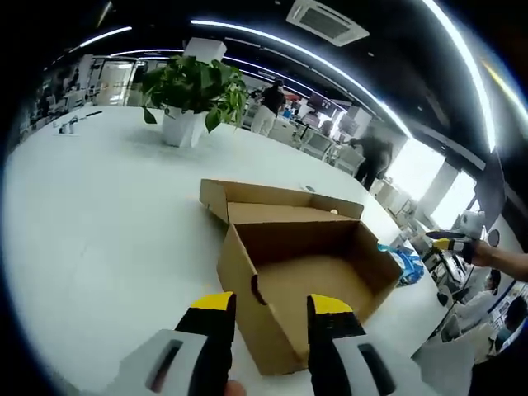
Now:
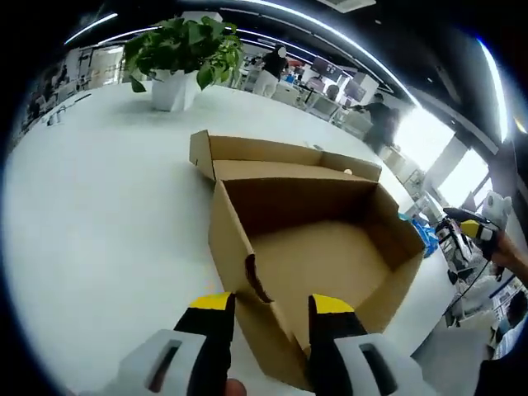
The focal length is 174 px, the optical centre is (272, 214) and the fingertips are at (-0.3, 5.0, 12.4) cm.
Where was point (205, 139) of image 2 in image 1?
[221, 191]
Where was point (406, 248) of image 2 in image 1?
[386, 275]
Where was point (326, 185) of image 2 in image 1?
[315, 225]
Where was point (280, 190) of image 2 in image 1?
[275, 230]
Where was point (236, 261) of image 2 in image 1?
[243, 281]
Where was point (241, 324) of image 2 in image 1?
[241, 331]
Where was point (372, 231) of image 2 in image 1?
[355, 262]
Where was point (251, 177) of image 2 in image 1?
[256, 222]
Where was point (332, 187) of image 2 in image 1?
[320, 227]
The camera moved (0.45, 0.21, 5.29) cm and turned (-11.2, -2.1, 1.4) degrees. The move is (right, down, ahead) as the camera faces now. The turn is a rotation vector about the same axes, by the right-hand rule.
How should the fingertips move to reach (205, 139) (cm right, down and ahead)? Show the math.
In image 1: (221, 191)
Lens distortion: too large to triangulate
Depth by eye ≈ 15.4 cm
Right of the camera ≈ -6.7 cm
Down from the camera ≈ -7.5 cm
From the fingertips = (right, down, depth) − fingertips = (-6.7, -7.5, 15.4) − (-0.3, 5.0, 12.4) = (-6.4, -12.5, 3.0) cm
Between the fingers? no
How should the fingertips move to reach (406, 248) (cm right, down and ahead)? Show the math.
In image 1: (386, 275)
Lens distortion: too large to triangulate
Depth by eye ≈ 24.0 cm
Right of the camera ≈ 24.1 cm
Down from the camera ≈ 6.1 cm
From the fingertips = (right, down, depth) − fingertips = (24.1, 6.1, 24.0) − (-0.3, 5.0, 12.4) = (24.4, 1.1, 11.6) cm
Between the fingers? no
